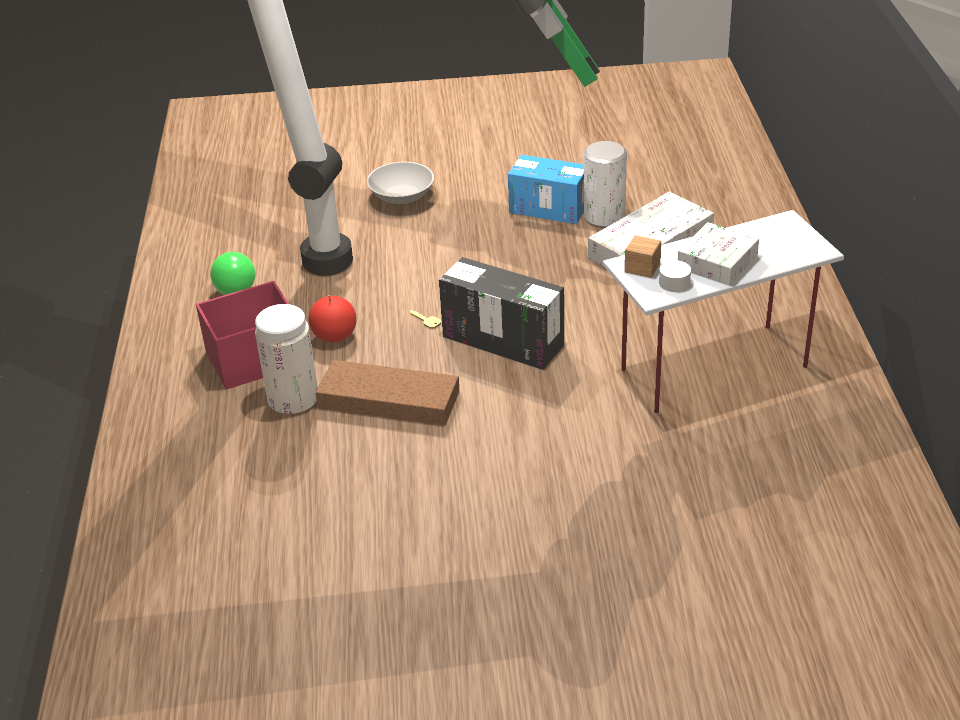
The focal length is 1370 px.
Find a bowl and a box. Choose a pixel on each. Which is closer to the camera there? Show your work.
Bowl: at (400, 182), depth: about 229.5 cm
Box: at (388, 392), depth: about 183.1 cm
Depths: 183.1 < 229.5
Closer: box
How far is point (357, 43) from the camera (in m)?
4.121
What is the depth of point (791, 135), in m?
2.225
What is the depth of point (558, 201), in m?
2.169
